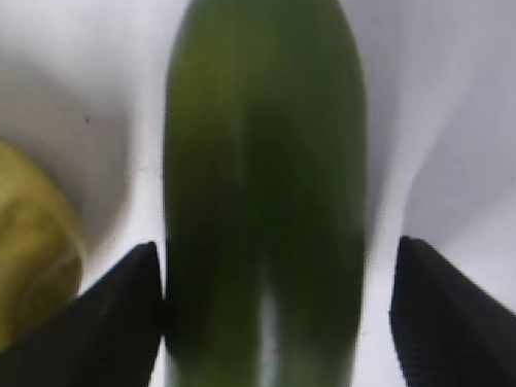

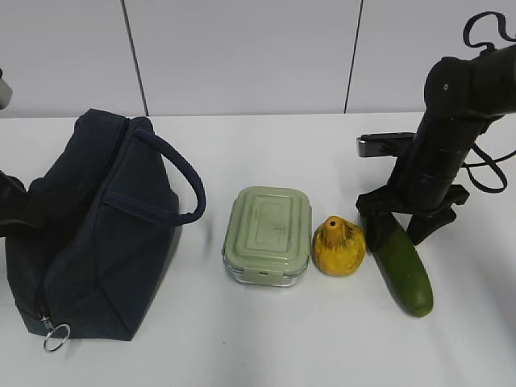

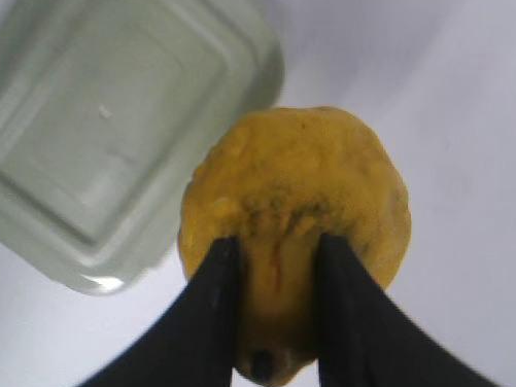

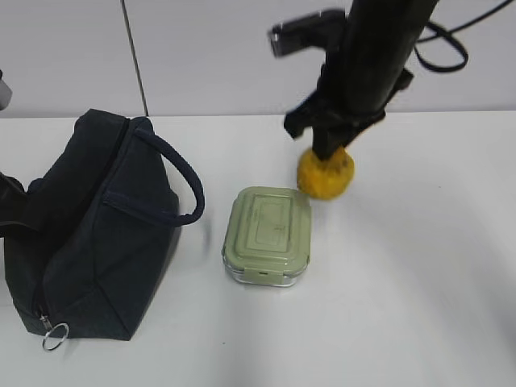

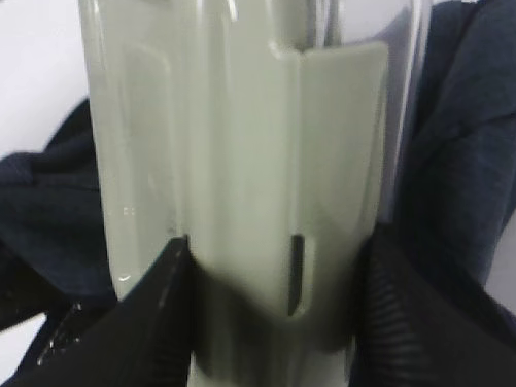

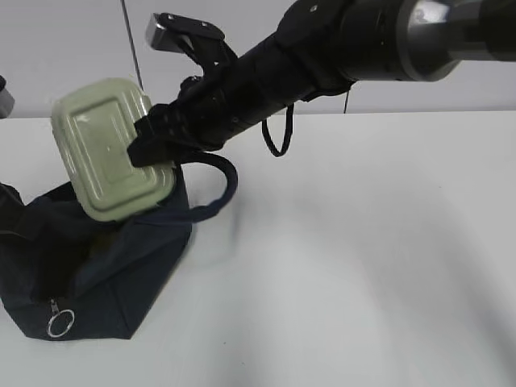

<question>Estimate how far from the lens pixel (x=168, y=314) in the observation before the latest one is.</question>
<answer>8.9 cm</answer>
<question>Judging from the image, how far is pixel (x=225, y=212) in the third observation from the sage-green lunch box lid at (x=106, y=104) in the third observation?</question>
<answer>15.9 cm</answer>
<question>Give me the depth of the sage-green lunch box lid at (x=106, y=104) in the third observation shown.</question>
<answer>25.1 cm</answer>
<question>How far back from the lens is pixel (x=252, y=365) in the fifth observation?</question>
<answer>11.3 cm</answer>
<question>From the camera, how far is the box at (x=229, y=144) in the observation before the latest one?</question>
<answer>9.9 cm</answer>
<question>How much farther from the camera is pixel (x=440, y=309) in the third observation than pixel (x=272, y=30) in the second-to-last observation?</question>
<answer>20.2 cm</answer>
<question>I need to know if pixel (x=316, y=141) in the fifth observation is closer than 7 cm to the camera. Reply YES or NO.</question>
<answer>NO</answer>
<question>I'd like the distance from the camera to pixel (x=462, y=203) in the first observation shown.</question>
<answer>12.2 cm</answer>
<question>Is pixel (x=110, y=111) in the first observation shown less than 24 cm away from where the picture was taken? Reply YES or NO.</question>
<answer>YES</answer>
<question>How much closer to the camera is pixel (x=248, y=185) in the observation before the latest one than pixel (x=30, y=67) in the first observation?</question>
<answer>2.7 cm</answer>
